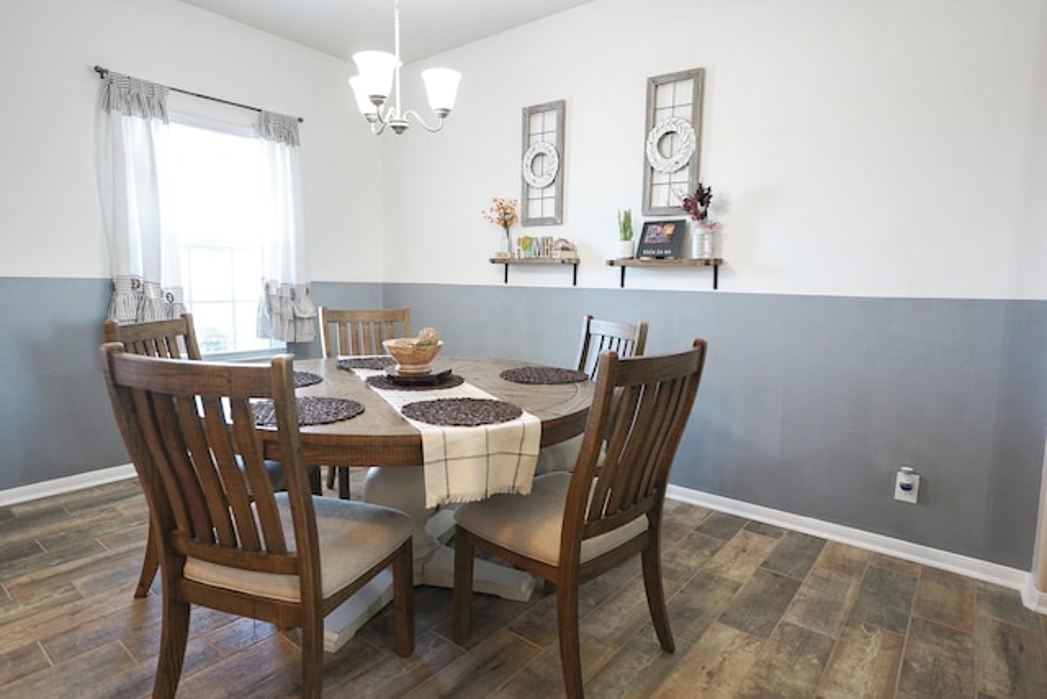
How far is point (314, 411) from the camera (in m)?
1.62
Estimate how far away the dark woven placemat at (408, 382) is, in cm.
204.9
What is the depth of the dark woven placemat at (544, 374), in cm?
227.3
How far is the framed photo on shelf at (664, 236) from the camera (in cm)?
296.7
